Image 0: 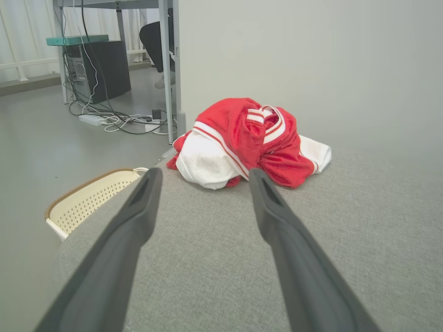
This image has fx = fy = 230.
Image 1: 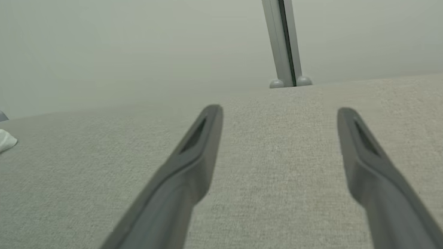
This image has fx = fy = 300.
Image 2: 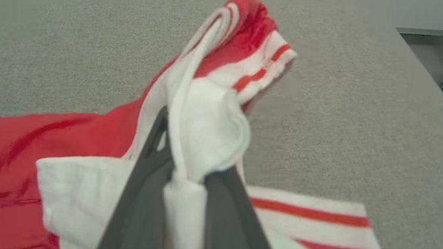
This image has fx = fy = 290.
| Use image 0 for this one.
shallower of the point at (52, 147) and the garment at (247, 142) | The garment at (247, 142). |
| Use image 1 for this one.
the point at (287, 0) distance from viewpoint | 62.1 centimetres. |
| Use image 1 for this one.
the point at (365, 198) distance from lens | 7.6 centimetres. |
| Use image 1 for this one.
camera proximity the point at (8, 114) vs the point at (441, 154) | The point at (441, 154). |
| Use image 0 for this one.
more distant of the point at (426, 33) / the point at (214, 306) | The point at (426, 33). |
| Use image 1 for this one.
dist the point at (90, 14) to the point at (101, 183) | 61.2 centimetres. |
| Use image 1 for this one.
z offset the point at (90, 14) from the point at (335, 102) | 44.7 centimetres. |
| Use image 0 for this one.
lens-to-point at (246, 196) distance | 33.5 centimetres. |
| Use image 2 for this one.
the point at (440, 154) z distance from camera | 25.4 centimetres. |
